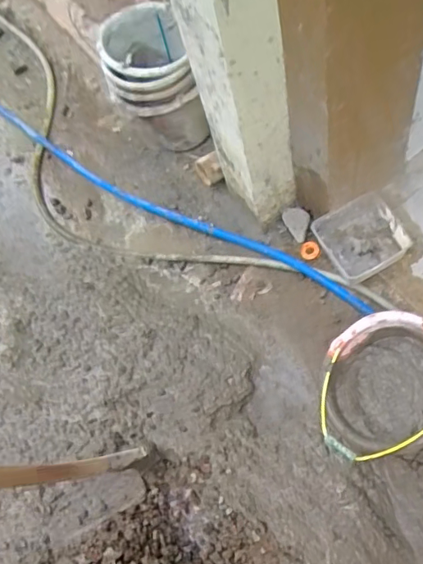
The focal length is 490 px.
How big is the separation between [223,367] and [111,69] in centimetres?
83.2

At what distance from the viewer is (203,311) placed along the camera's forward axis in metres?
1.43

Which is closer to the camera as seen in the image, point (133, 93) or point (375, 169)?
point (375, 169)

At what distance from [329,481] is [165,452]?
1.290 feet

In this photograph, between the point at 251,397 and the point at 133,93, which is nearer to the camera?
the point at 251,397

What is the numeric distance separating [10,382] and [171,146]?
33.33 inches

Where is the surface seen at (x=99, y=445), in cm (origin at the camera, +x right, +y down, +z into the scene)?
(-24.3, 38.0, 114.5)

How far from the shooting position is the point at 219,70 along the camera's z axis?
3.381ft

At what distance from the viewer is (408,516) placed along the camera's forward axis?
98.6cm

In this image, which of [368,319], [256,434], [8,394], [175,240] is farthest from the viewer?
[175,240]

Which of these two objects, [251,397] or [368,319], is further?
[251,397]

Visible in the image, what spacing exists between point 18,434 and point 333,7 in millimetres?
1136

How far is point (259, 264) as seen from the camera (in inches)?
56.18

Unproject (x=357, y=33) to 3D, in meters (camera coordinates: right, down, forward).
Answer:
(0.275, -0.442, 0.937)

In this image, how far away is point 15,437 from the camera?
4.147ft

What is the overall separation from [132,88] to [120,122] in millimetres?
365

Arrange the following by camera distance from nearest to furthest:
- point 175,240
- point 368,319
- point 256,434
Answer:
1. point 368,319
2. point 256,434
3. point 175,240

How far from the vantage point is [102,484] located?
112.3 centimetres

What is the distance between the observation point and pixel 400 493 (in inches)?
39.51

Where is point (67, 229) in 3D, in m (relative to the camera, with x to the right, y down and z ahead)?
(-0.420, -0.141, 1.705)

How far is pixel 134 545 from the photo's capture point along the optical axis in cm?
103.6

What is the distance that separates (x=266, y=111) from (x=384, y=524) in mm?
954

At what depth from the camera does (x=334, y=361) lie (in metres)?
1.00
